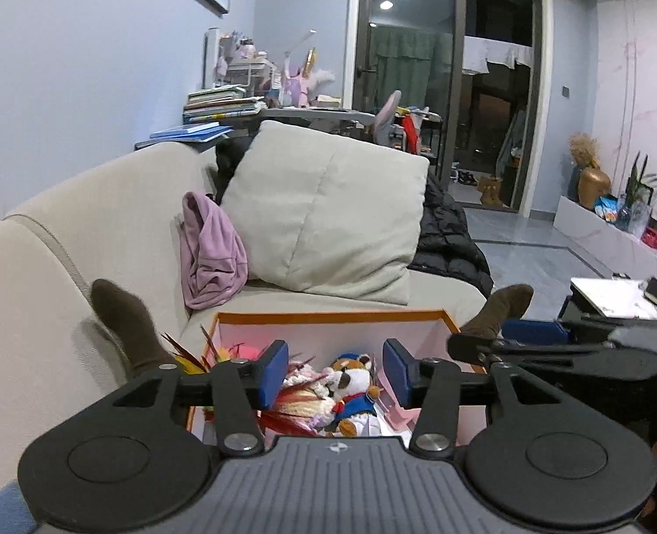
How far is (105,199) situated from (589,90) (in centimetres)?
338.6

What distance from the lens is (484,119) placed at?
320.1 cm

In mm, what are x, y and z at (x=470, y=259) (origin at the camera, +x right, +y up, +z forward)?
(361, 20, 776)

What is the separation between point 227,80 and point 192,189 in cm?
94.5

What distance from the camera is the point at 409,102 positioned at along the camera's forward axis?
9.290ft

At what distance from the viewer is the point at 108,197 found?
44.7 cm

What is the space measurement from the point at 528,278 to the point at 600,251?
95.2 cm

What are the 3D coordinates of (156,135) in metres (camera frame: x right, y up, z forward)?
(-0.544, 0.412, 0.865)

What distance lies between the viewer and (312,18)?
1.837 m

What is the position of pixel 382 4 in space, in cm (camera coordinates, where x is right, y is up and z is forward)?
(43.5, 221.5, 205.4)

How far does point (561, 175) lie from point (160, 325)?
312.4 cm

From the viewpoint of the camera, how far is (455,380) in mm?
87

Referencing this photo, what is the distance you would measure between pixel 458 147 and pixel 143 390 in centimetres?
391.0

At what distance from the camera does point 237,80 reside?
1.337 meters

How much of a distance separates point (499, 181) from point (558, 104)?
1.076 metres

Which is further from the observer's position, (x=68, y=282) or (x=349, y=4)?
(x=349, y=4)

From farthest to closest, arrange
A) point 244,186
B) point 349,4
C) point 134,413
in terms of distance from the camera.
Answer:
1. point 349,4
2. point 244,186
3. point 134,413

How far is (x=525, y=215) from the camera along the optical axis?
256.0cm

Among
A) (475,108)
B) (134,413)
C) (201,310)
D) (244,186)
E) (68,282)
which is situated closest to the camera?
(134,413)

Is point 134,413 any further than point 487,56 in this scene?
No

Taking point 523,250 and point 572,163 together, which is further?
point 572,163

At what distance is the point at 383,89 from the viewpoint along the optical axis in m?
2.659

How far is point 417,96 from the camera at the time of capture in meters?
2.777
